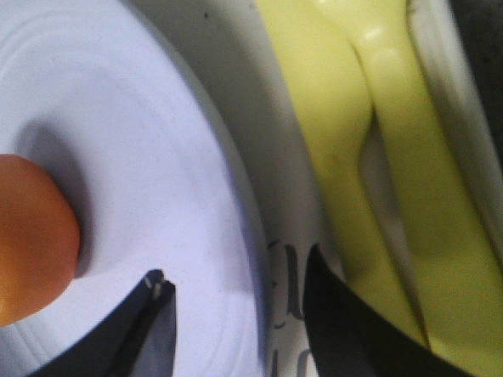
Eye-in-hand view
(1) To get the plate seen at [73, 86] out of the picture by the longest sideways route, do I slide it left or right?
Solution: Right.
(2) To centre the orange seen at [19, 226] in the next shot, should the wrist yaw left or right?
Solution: Left.
